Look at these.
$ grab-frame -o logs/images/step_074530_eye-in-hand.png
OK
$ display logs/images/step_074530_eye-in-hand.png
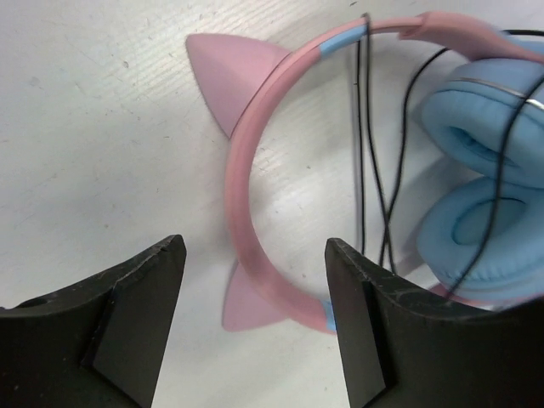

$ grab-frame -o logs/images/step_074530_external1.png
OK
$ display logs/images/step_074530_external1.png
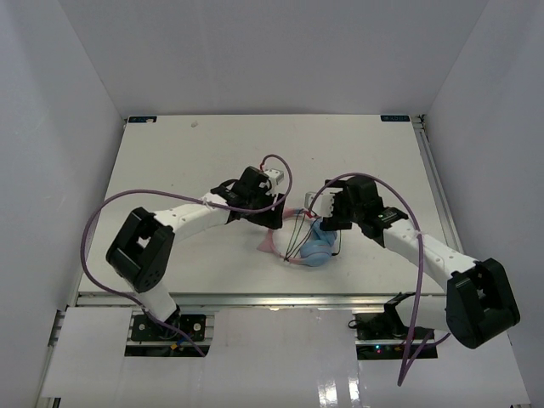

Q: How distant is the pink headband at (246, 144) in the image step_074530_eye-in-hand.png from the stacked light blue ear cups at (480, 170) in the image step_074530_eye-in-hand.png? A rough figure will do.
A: 5 inches
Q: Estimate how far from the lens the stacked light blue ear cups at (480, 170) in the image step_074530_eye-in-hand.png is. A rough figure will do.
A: 7 inches
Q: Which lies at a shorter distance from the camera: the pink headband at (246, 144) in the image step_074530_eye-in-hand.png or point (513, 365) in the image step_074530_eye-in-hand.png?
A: point (513, 365) in the image step_074530_eye-in-hand.png
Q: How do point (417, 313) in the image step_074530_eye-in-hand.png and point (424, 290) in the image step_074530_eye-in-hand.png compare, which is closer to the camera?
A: point (417, 313) in the image step_074530_eye-in-hand.png
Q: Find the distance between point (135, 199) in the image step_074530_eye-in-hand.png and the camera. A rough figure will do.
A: 7 inches
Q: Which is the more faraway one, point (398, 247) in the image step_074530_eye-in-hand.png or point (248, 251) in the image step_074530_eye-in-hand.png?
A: point (398, 247) in the image step_074530_eye-in-hand.png
